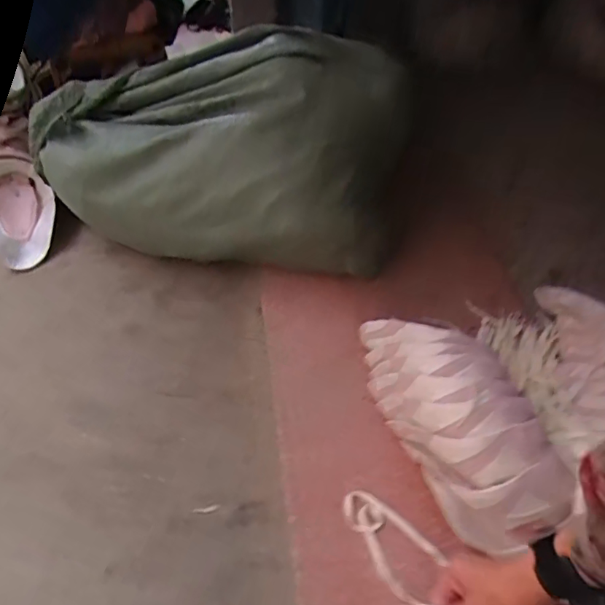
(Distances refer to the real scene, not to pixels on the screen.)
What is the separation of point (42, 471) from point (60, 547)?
11.9 cm

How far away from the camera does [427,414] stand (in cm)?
65.7

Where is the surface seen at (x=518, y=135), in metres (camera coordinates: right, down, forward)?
(0.375, -0.289, 0.842)

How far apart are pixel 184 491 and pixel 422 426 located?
35.8cm

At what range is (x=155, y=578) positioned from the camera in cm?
64.1

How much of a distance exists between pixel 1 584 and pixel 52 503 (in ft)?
0.354

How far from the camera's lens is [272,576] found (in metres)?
0.637

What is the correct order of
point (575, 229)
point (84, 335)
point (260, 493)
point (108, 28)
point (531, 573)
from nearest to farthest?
1. point (531, 573)
2. point (260, 493)
3. point (84, 335)
4. point (575, 229)
5. point (108, 28)

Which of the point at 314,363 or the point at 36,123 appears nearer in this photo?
the point at 314,363

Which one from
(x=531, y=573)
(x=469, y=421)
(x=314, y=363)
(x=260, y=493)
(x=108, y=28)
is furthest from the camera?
(x=108, y=28)

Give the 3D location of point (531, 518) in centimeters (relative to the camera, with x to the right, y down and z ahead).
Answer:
(27.6, 26.0, 58.5)

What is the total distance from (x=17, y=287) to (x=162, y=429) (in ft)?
1.593

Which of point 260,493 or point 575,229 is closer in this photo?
point 260,493

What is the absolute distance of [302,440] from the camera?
2.424 ft

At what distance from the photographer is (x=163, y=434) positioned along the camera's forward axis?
78.1 centimetres

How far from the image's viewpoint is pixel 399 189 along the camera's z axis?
0.909 metres

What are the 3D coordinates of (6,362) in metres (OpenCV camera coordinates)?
(-0.529, 0.108, 0.869)

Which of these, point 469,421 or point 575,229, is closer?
point 469,421

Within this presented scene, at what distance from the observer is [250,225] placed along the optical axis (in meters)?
0.868

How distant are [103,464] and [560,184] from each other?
971 millimetres

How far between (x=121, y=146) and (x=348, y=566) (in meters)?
0.756

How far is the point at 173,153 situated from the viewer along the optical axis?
821 millimetres

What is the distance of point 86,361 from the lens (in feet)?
2.846
